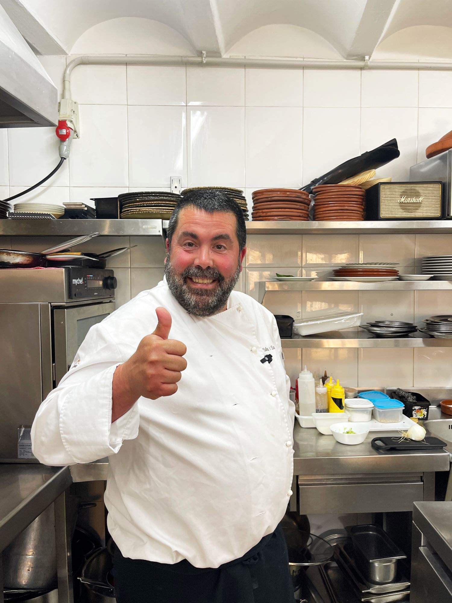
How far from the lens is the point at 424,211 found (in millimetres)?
2111

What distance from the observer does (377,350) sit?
7.98 ft

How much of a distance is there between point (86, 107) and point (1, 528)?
2.08 m

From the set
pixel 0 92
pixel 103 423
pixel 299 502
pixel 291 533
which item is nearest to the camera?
pixel 103 423

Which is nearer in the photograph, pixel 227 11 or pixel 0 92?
pixel 0 92

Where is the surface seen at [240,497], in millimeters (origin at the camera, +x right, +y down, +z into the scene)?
(40, 557, 1175)

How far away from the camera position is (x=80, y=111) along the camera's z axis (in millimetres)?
2330

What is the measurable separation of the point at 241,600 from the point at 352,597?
108 cm

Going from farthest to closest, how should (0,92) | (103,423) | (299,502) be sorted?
(299,502), (0,92), (103,423)

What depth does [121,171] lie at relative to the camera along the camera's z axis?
235cm

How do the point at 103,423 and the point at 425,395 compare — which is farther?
the point at 425,395

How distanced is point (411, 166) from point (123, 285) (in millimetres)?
1823

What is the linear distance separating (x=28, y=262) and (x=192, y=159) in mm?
1113

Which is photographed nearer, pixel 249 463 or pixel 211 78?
pixel 249 463

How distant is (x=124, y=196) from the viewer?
2041 mm

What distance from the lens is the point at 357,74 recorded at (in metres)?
2.39

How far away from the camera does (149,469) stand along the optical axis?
116cm

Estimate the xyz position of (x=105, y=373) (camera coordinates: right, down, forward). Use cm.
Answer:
(-27, 16, 91)

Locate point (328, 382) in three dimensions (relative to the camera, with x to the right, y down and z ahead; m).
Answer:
(0.55, 0.44, 2.23)

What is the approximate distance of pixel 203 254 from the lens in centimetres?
125

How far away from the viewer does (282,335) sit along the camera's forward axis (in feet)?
7.11

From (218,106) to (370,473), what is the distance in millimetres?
2060

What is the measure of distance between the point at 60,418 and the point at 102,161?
1.81 m
